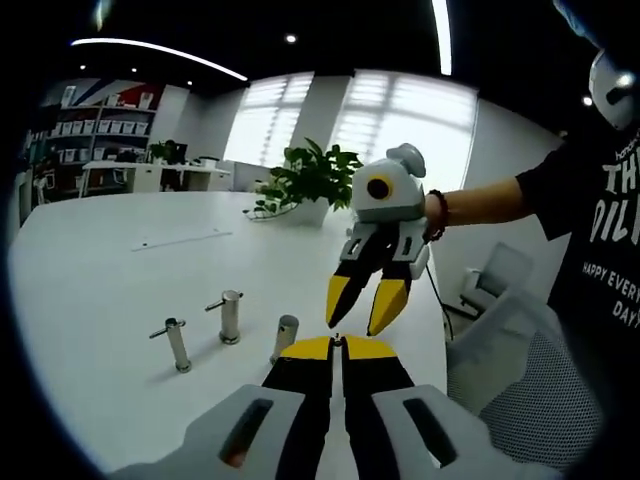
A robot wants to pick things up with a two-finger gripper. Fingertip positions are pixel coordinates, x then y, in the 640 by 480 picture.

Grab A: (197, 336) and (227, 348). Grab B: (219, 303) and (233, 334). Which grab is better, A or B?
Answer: B

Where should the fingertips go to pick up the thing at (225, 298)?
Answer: [[200, 315], [255, 315]]

